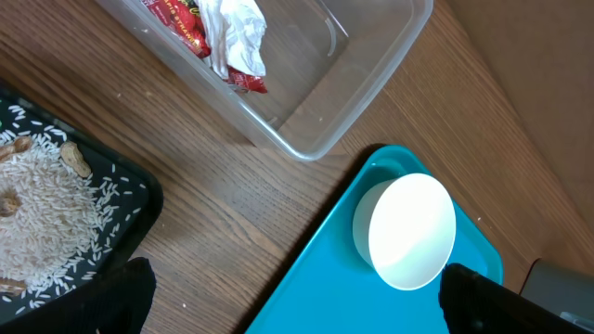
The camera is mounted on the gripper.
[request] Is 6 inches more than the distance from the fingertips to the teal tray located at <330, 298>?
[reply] nope
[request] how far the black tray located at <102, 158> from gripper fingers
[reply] 8.0 inches
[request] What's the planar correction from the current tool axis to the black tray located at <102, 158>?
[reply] left: 5.8 inches and down: 0.8 inches
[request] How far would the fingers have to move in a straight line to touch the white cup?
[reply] 10.9 inches
